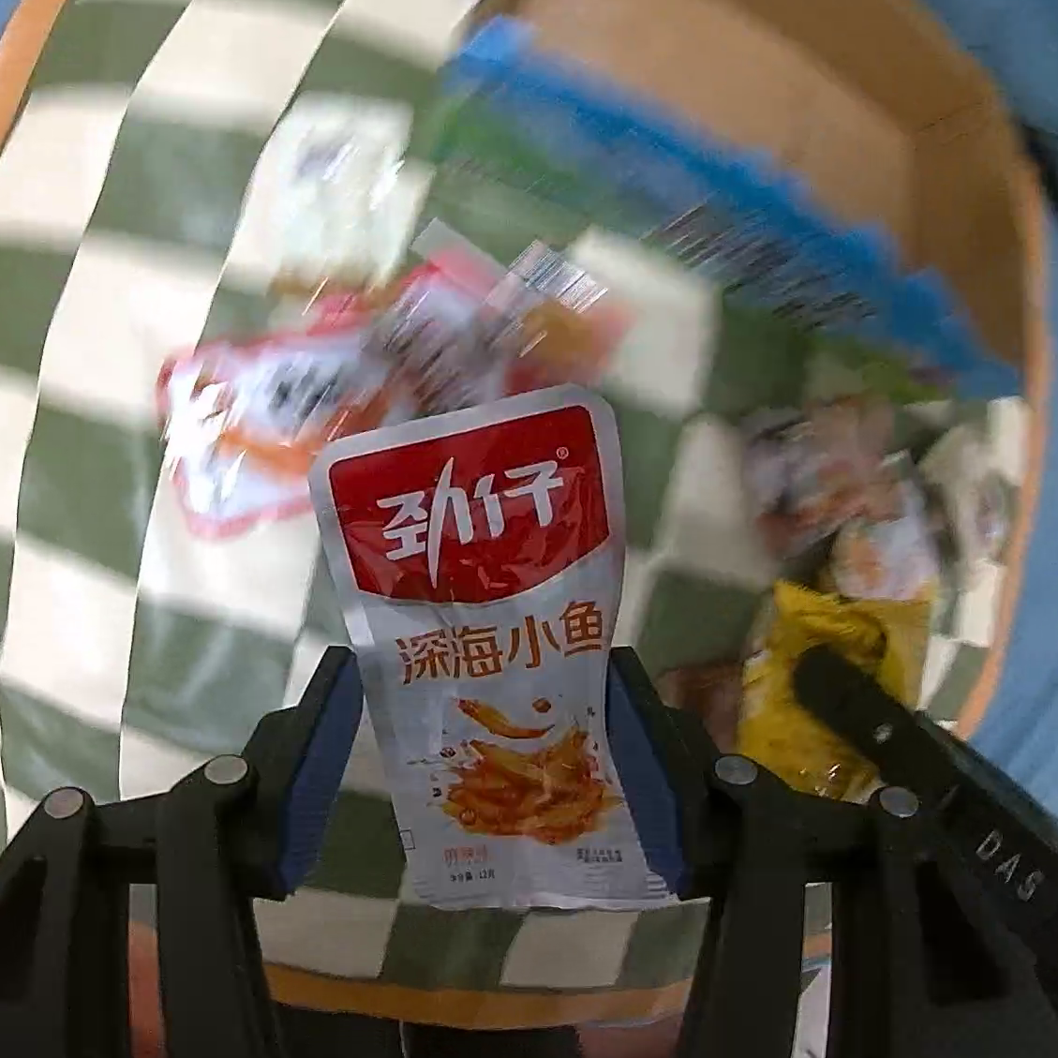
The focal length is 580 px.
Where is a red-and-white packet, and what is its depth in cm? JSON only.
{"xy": [474, 529], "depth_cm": 11.6}
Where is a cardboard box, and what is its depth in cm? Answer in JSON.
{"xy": [855, 89], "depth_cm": 26.0}
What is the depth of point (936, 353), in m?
0.22
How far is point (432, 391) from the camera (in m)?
0.23
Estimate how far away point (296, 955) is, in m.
0.25
